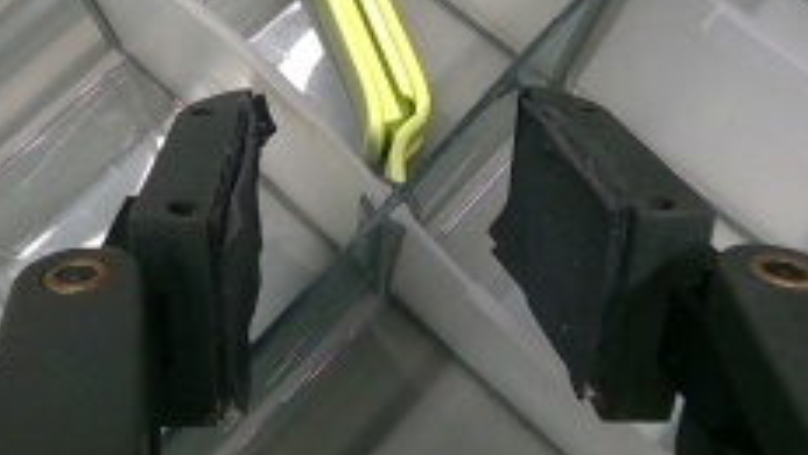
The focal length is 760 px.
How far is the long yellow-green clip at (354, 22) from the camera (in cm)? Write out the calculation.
True span ≈ 1.2 cm
Edge pixels: (326, 33), (392, 10)
Apparent span = √((392 − 326)² + (33 − 10)²) = 70 px
Distance from the camera = focal length × true span ÷ apparent span = 760 × 1.2 ÷ 70 = 13.0 cm
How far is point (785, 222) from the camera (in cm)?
11.8
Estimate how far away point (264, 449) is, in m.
0.12
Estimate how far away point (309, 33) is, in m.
0.14
